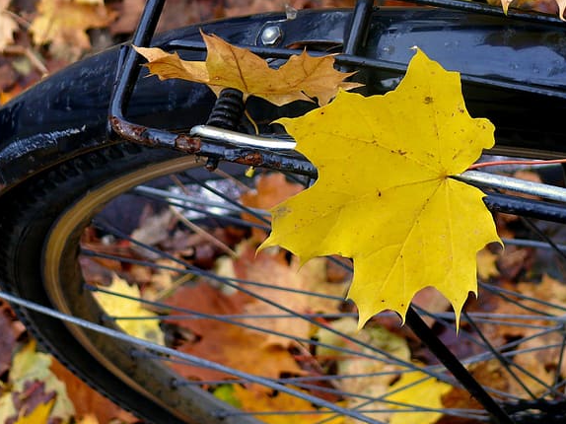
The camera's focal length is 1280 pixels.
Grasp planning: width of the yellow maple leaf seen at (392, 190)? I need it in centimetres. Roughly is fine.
The physical width of the yellow maple leaf seen at (392, 190) comes out to 13 centimetres.
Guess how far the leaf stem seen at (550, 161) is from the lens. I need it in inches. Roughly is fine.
From where the picture was taken, the leaf stem seen at (550, 161) is about 26 inches away.
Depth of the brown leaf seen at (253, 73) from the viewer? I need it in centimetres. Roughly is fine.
The distance from the camera to the brown leaf seen at (253, 73) is 68 centimetres.
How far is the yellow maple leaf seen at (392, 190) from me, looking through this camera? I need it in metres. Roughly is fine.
The camera is separated from the yellow maple leaf seen at (392, 190) by 0.64 metres.
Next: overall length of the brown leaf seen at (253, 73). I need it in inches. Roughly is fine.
The span of the brown leaf seen at (253, 73) along its longest direction is 5 inches.
